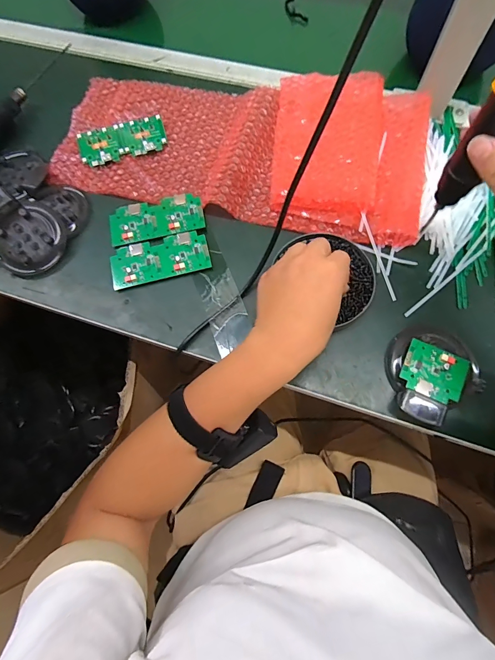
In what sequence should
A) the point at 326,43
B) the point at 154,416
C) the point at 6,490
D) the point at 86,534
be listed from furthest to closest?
the point at 6,490
the point at 326,43
the point at 154,416
the point at 86,534

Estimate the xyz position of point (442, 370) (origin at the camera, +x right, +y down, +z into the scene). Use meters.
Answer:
(0.196, 0.041, 0.345)

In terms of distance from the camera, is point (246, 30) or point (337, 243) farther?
point (246, 30)

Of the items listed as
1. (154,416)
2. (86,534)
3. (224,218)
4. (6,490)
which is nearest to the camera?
(86,534)

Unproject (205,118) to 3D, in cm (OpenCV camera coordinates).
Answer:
(-5.9, -29.6, 47.9)

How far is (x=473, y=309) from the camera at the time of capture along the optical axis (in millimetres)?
377

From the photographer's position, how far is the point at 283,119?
44.3 centimetres

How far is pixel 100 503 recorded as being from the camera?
31.4 centimetres

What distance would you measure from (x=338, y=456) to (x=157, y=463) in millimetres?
303

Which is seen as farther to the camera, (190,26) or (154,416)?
(190,26)

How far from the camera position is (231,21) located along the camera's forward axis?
61.6cm

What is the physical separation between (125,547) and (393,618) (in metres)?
0.220

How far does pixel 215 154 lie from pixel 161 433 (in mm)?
362

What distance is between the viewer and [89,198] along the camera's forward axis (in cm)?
44.8

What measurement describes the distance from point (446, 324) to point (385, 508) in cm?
27.7

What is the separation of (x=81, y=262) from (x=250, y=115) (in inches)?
11.34

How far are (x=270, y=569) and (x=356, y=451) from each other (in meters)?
0.273

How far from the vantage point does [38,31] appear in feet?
1.808

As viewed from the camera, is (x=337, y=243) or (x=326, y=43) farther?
(x=326, y=43)

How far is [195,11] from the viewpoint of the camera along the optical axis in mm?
616

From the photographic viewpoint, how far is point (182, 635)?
228 millimetres

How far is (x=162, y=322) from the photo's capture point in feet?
1.299

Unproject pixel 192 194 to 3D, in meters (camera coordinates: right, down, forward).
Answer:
(-0.070, -0.172, 0.437)
